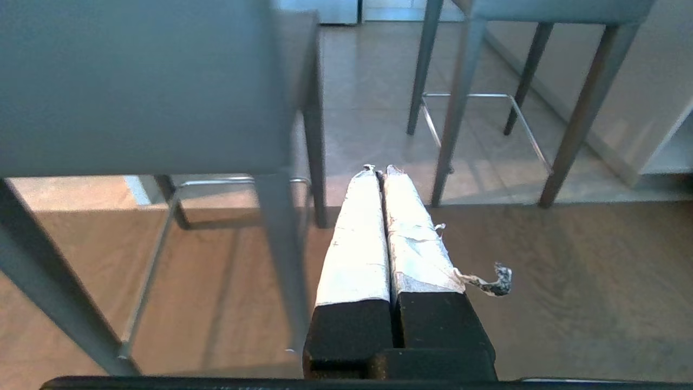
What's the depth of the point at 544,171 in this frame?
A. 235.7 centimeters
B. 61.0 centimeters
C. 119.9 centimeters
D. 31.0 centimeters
C
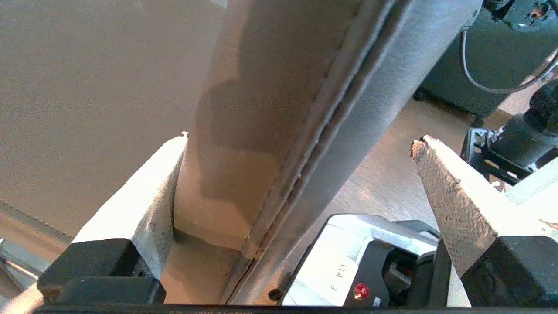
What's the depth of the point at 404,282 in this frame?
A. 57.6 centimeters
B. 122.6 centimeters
A
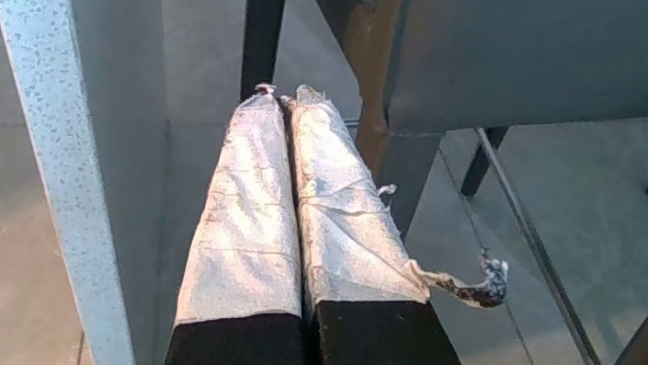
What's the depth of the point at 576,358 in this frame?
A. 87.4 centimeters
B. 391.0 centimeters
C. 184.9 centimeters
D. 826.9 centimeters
A
